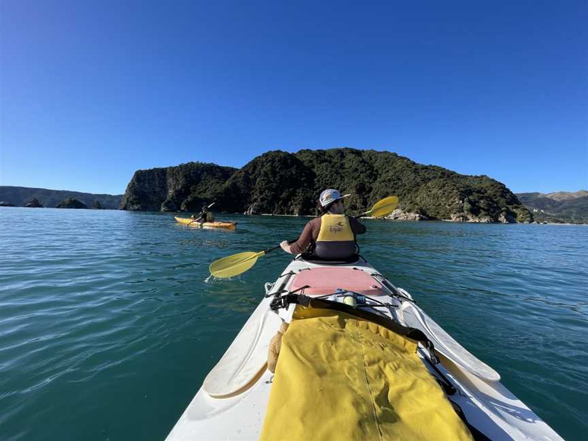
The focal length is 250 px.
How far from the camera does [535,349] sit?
12.3 ft

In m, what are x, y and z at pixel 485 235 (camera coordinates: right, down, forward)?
(20.46, 1.64, 26.97)

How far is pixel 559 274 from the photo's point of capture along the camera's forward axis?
8891 mm

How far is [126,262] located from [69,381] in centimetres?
658

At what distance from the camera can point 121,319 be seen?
4391mm

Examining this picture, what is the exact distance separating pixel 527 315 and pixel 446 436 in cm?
560

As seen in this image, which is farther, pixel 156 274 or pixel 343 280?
pixel 156 274

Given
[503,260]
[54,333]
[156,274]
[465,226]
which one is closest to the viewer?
[54,333]

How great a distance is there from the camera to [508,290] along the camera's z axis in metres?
6.76

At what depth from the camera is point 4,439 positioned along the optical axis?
217cm

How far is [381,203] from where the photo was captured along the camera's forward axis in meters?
7.80

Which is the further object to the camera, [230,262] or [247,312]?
[230,262]

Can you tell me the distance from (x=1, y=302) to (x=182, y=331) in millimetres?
3902

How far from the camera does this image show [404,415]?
52.2 inches

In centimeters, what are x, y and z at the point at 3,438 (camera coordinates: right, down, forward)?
(-251, 188, 218)

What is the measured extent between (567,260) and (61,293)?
1914 cm

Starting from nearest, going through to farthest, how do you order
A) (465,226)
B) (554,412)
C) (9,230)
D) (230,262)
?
(554,412) < (230,262) < (9,230) < (465,226)

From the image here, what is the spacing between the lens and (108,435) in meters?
2.23

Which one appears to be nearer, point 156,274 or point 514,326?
point 514,326

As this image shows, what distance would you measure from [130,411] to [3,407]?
1.26 metres

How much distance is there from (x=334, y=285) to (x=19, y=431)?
11.2 feet

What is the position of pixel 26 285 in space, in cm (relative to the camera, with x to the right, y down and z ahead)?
(-617, 150, 582)

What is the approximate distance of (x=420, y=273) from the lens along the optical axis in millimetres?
8328
